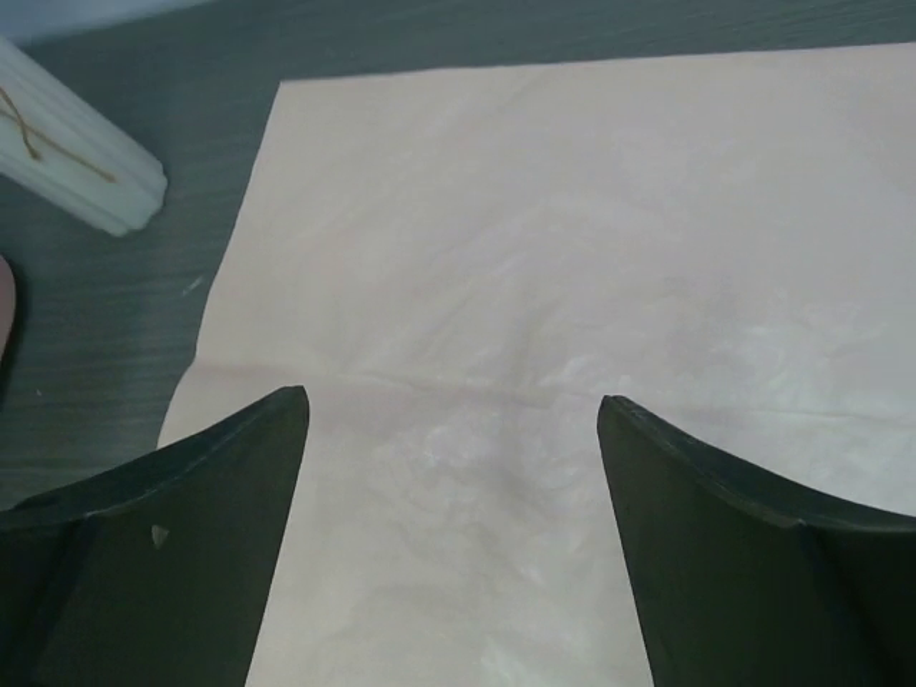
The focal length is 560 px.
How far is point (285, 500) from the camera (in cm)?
13.7
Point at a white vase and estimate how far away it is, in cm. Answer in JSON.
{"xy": [62, 149], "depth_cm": 40.7}
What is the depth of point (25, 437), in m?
0.45
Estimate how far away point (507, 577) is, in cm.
31.9
